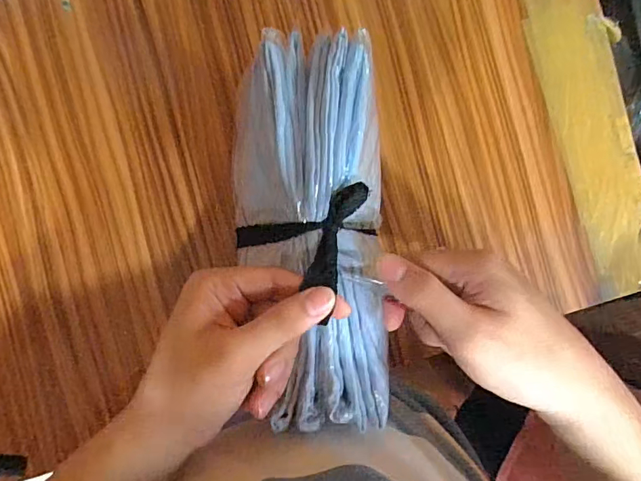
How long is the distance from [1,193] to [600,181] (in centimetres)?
65.1

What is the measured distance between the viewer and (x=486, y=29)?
0.535 meters

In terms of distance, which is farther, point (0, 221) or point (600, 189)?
point (600, 189)

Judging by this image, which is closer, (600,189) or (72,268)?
(72,268)

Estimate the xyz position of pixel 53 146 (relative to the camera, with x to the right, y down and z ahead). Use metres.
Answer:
(-0.263, -0.093, 0.457)

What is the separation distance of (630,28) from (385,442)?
61.7 cm

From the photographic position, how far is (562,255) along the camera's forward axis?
542 mm

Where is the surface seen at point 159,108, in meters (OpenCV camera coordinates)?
(-0.165, -0.136, 0.477)

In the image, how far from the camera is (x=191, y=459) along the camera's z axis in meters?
0.292

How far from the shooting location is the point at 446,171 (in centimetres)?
52.3

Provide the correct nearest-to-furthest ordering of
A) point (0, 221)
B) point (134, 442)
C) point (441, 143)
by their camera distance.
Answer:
point (134, 442)
point (0, 221)
point (441, 143)

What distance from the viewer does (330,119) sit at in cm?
29.2

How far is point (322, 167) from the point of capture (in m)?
0.291

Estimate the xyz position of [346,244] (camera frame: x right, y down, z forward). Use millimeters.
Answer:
(17, 2, 298)

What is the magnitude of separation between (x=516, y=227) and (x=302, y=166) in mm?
338

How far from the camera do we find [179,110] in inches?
18.90

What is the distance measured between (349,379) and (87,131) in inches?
14.23

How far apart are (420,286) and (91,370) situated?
360 millimetres

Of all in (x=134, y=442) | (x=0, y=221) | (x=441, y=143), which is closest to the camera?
(x=134, y=442)

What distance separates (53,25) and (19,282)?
10.08 inches

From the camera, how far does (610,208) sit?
0.551 metres

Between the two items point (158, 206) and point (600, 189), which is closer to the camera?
point (158, 206)

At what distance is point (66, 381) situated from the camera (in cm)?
45.1
